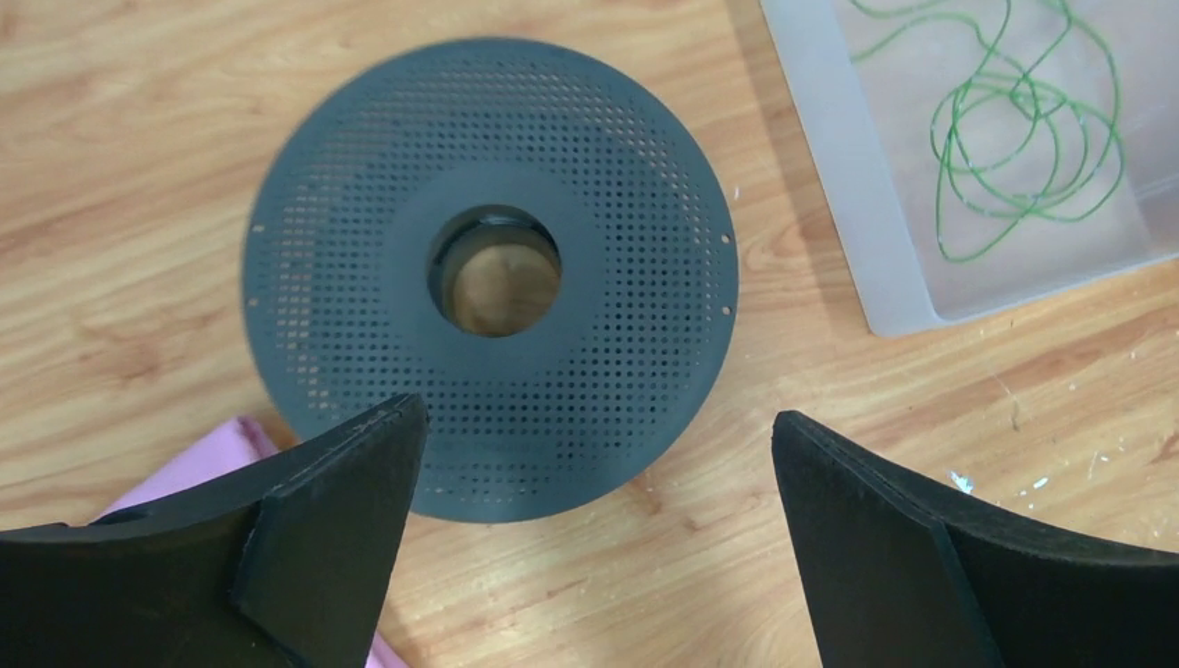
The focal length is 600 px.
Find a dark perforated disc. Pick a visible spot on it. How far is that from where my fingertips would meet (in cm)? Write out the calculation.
Where the fingertips would meet: pixel (597, 415), depth ≈ 14.9 cm
Dark perforated disc: pixel (492, 124), depth ≈ 24.7 cm
Ahead = object depth - fingertip depth = 24.7 - 14.9 = 9.8 cm
Right of the fingertips ≈ -4.4 cm
Down from the fingertips ≈ -10.7 cm
Total distance = √(ahead² + right² + down²) = √(9.8² + (-4.4)² + (-10.7)²) = 15.2 cm
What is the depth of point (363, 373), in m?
0.234
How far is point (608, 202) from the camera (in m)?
0.246
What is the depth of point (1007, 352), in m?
0.317
